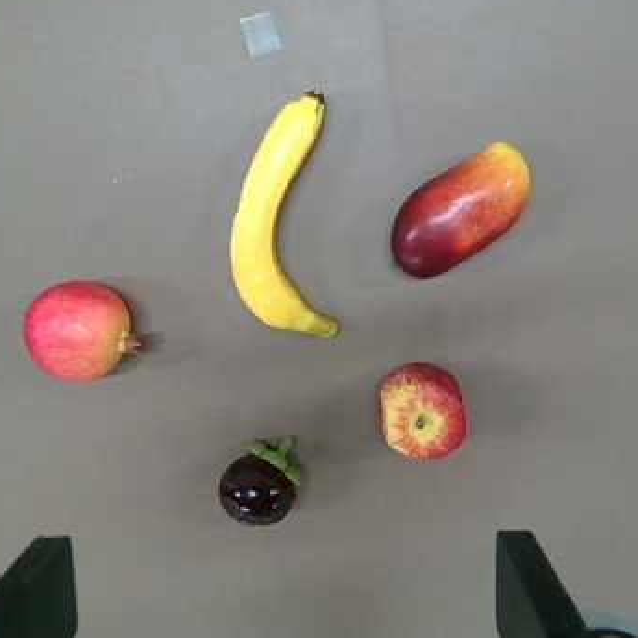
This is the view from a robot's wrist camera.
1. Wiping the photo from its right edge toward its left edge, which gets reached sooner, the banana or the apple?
The apple.
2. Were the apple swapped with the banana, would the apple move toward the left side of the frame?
Yes.
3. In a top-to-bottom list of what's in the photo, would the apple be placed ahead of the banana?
No.
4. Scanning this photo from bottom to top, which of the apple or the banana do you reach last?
The banana.
